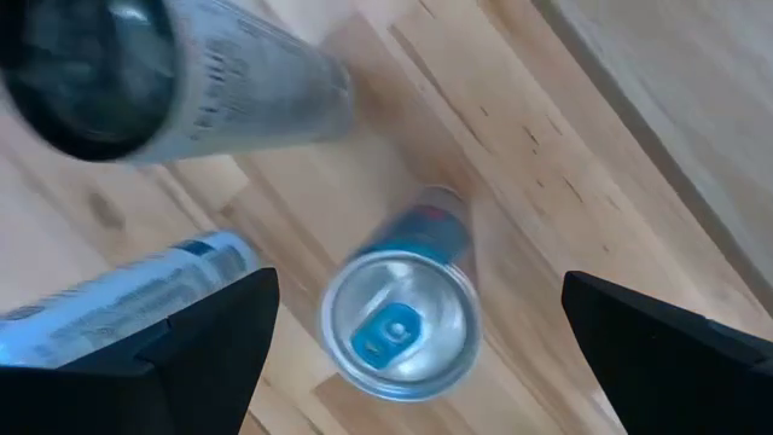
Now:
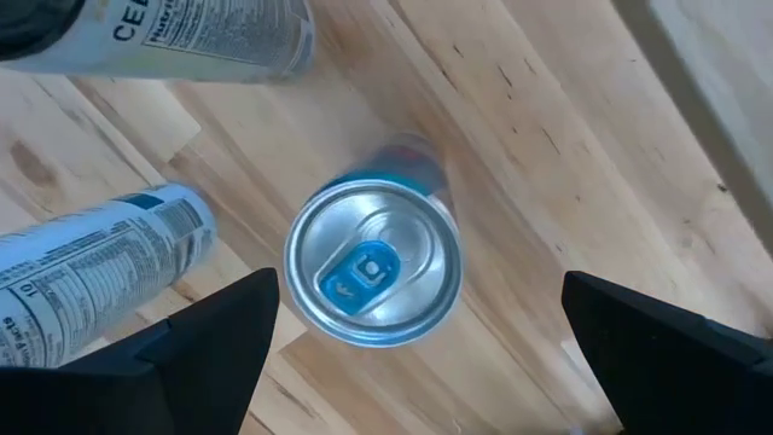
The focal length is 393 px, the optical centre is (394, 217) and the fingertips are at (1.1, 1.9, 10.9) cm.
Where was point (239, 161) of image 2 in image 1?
[281, 210]
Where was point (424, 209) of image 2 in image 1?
[444, 276]
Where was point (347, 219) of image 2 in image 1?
[376, 283]
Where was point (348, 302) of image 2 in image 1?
[376, 358]
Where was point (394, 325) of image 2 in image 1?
[418, 380]
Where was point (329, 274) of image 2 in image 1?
[359, 333]
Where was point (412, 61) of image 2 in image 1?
[441, 120]
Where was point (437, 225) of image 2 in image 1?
[456, 290]
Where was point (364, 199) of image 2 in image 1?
[390, 267]
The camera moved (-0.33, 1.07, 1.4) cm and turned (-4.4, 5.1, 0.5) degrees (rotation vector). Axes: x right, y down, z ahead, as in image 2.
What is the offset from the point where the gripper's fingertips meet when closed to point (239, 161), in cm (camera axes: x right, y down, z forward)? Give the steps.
Match in image 1: (281, 210)
Lens distortion: small
Corrected for the turn = (281, 210) rotated by (4.4, -5.1, -0.5) degrees = (241, 180)
Disparity in y = 180 - 161 = 19 px
Pixels from centre = 180 - 217 = -37 px
Depth = (focal length · move down - pixels from centre · move ahead) / disparity = (393 · 1.07 - (-37) · 1.4) / 19 = (420.51 - (-51.8)) / 19 = 472.31 / 19 = 24.9 cm
Right of the camera = (x - centre x) · depth / focal length = (239 - 394) · 24.9 / 393 = -9.8 cm
Down from the camera = (y - centre y) · depth / focal length = (161 - 217) · 24.9 / 393 = -3.5 cm
From the fingertips = (right, down, depth) - fingertips = (-9.8, -3.5, 24.9) - (1.1, 1.9, 10.9) = (-10.9, -5.4, 14.0) cm
Between the fingers? no
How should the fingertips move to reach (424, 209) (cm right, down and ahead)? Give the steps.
Match in image 1: (444, 276)
Lens distortion: small
Corrected for the turn = (444, 276) rotated by (4.4, -5.1, -0.5) degrees = (409, 245)
Disparity in y = 245 - 209 = 36 px
Pixels from centre = 245 - 217 = 28 px
Depth = (focal length · move down - pixels from centre · move ahead) / disparity = (393 · 1.07 - 28 · 1.4) / 36 = (420.51 - 39.2) / 36 = 381.31 / 36 = 10.6 cm
Right of the camera = (x - centre x) · depth / focal length = (424 - 394) · 10.6 / 393 = 0.8 cm
Down from the camera = (y - centre y) · depth / focal length = (209 - 217) · 10.6 / 393 = -0.2 cm
From the fingertips = (right, down, depth) - fingertips = (0.8, -0.2, 10.6) - (1.1, 1.9, 10.9) = (-0.3, -2.1, -0.3) cm
Between the fingers? no
